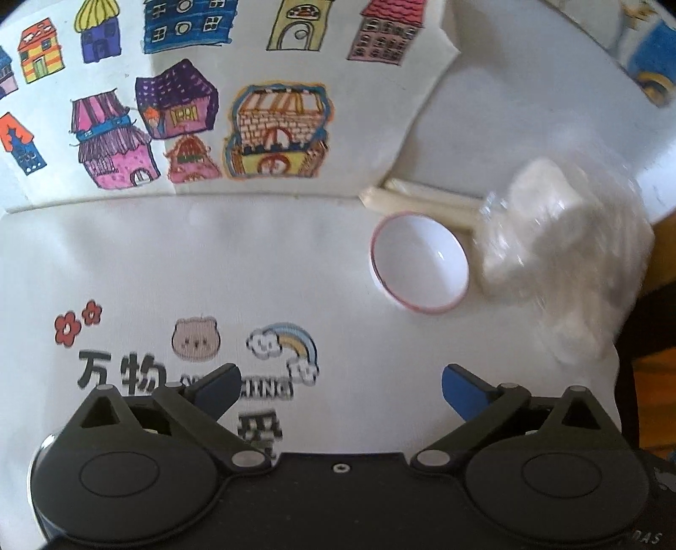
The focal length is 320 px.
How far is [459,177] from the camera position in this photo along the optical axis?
281mm

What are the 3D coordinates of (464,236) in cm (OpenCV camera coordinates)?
(12.7, -5.7, 30.8)

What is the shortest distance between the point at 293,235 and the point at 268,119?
103 mm

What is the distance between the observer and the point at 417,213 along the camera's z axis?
28.7 centimetres

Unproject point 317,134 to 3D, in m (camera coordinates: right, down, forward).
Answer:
(-0.019, -0.121, 0.223)

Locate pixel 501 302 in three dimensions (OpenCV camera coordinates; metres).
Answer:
(0.162, 0.012, 0.292)

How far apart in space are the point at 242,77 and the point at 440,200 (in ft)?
0.696

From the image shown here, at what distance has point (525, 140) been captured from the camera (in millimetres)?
228

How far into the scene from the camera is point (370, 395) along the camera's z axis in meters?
0.236

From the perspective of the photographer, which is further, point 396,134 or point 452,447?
point 396,134

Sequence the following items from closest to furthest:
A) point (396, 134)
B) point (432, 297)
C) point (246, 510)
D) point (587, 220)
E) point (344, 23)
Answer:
point (246, 510) < point (344, 23) < point (587, 220) < point (396, 134) < point (432, 297)

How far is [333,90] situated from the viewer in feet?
0.608

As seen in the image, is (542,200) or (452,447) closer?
(452,447)

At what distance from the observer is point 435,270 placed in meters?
0.269

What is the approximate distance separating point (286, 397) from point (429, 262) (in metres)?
0.165

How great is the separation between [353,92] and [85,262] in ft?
0.873

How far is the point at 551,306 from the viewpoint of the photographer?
0.867ft

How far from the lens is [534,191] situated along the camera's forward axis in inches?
7.83

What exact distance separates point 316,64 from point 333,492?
0.706ft

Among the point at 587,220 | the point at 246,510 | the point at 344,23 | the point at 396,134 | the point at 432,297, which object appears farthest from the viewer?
the point at 432,297

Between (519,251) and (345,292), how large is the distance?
0.494 ft

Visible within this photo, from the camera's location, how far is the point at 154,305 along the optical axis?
22.1cm

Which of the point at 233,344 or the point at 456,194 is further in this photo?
the point at 456,194
